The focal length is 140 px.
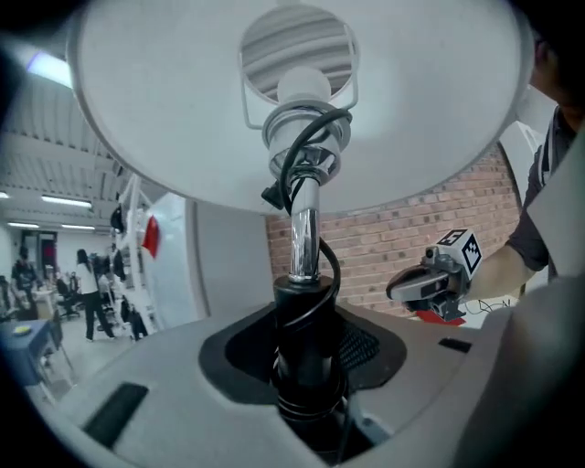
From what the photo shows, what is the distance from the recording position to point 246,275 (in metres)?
0.620

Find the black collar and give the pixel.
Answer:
(306,352)

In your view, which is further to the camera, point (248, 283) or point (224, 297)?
point (248, 283)

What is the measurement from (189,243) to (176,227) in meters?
0.076

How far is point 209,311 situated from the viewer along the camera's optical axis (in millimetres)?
393

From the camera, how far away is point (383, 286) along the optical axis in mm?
718

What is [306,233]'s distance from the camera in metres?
0.078

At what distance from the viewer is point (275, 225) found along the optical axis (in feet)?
3.086

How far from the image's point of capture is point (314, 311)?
68mm

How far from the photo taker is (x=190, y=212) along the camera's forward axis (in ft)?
1.278

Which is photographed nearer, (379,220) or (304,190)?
(304,190)

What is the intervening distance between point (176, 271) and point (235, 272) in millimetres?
233

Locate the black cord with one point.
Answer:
[290, 161]

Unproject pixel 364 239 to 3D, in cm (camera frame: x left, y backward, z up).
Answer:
(-39.2, -76.6, -4.1)

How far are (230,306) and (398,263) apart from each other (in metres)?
0.891

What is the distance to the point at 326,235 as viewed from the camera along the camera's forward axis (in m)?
0.836

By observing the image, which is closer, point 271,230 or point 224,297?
point 224,297

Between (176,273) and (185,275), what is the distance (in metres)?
0.056

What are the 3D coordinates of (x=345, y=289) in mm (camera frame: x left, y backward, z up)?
(-296, -788, -345)
